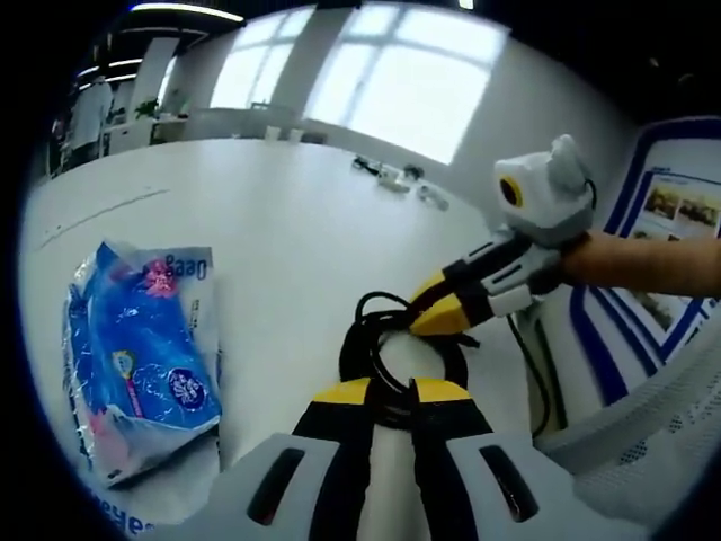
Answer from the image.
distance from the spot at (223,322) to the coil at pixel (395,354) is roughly 13.4 centimetres
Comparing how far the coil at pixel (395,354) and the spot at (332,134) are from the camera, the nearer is the coil at pixel (395,354).
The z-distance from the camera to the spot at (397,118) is 191.2 centimetres.
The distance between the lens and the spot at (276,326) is 16.1 centimetres.
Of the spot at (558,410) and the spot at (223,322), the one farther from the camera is the spot at (558,410).
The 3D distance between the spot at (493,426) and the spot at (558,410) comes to 157.0 centimetres.
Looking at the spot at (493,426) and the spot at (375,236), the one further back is the spot at (375,236).
